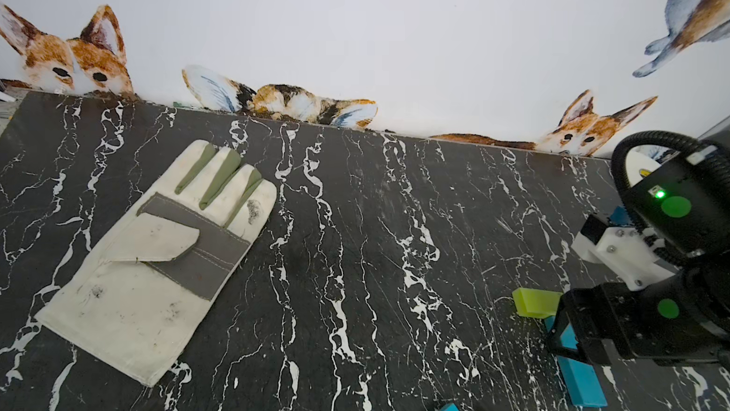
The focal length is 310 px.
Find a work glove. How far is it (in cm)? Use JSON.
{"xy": [134, 302], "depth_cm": 29.8}
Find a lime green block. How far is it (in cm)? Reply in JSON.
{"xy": [536, 302], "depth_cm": 37.6}
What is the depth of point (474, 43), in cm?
42.9
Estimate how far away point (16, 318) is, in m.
0.276
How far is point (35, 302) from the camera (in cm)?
28.5
